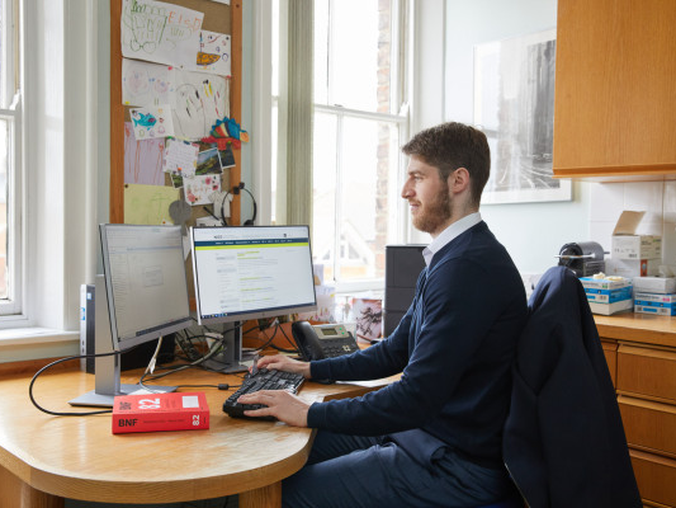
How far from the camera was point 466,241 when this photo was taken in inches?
61.4

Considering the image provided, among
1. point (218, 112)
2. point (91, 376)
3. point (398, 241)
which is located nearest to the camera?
point (91, 376)

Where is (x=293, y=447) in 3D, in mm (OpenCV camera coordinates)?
(-96, 419, 1352)

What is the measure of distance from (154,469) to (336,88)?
2.86 m

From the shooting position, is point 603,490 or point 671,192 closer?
point 603,490

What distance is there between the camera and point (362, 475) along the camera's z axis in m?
1.51

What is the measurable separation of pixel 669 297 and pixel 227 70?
6.97ft

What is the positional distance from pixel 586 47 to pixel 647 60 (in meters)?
0.29

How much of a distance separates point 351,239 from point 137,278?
216 centimetres

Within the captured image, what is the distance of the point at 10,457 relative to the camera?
1.31 metres

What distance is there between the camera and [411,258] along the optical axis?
2648mm

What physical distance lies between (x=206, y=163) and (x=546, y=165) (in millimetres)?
1862

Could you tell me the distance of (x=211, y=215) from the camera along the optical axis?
8.47 feet

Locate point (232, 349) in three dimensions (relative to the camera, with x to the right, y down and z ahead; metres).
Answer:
(-0.36, 0.33, 2.17)

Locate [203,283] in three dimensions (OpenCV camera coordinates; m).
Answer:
(-0.43, 0.10, 2.02)

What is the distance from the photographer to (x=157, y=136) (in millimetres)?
2407

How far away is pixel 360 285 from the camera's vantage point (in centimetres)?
376

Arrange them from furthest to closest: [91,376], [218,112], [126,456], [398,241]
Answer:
[398,241] > [218,112] > [91,376] > [126,456]

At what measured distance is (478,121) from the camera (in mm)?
3735

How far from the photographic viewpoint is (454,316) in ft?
4.65

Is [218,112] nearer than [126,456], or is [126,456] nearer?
[126,456]

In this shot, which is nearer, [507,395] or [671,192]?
[507,395]

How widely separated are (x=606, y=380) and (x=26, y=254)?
1999 mm
